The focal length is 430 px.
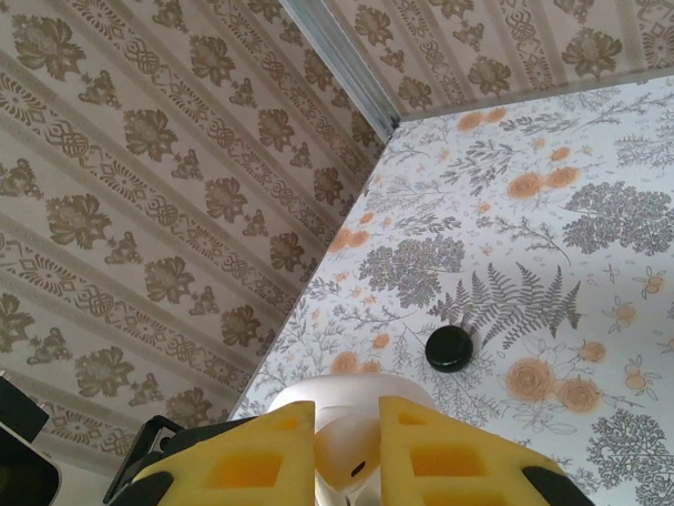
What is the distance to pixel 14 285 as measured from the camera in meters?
0.485

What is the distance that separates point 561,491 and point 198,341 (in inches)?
24.80

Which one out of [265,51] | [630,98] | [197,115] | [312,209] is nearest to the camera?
[630,98]

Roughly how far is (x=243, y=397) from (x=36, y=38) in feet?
1.642

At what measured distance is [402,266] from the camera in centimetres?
56.0

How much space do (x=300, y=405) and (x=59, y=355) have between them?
21.66 inches

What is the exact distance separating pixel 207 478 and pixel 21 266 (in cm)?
54.2

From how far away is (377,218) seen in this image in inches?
25.76

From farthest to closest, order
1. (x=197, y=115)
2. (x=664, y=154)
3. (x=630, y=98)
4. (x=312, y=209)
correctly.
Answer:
(x=312, y=209) → (x=197, y=115) → (x=630, y=98) → (x=664, y=154)

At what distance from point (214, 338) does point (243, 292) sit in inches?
3.23

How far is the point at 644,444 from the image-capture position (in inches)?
12.08

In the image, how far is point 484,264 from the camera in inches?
19.04

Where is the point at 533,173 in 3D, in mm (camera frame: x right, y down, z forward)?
(236, -95, 516)

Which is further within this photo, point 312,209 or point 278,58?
point 312,209

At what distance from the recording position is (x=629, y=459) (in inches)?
12.09

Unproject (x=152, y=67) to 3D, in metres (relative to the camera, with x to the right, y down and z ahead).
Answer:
(-0.240, -0.241, 0.560)

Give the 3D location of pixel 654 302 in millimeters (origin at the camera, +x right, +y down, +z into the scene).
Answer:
(266, 41, 356)

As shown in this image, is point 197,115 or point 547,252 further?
point 197,115

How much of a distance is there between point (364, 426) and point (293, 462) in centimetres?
3.1

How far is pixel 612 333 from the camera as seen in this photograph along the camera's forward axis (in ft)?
1.189

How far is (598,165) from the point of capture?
468mm

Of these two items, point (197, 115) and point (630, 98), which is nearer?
point (630, 98)

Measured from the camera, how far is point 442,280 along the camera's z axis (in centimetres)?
50.8
